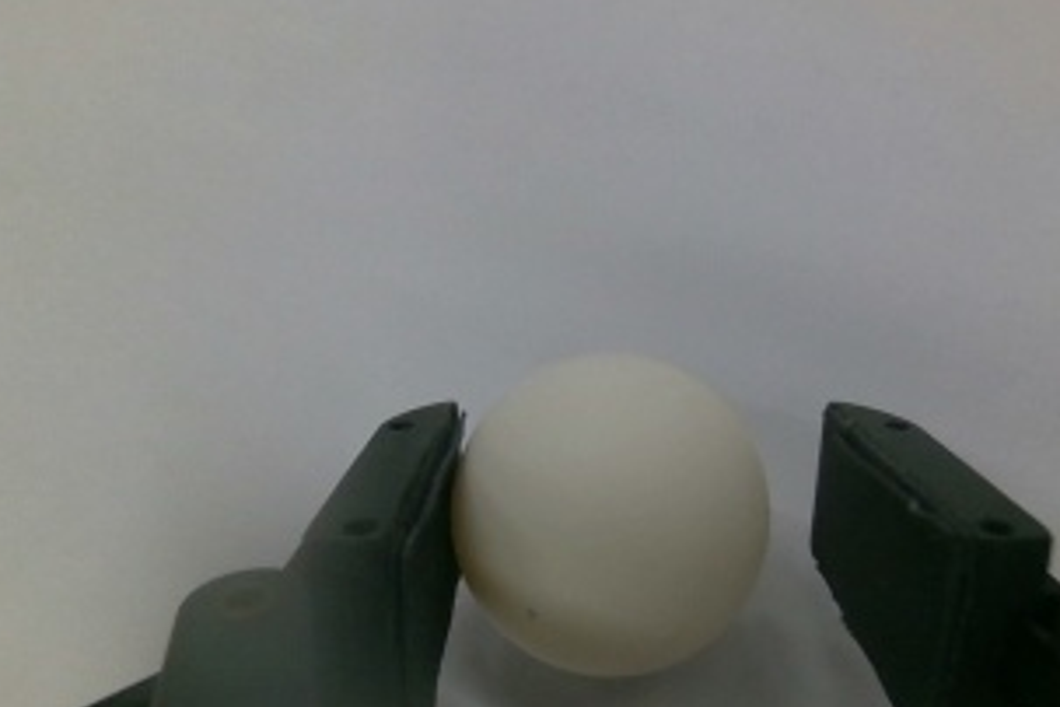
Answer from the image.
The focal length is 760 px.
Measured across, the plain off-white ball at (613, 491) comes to 3 centimeters.
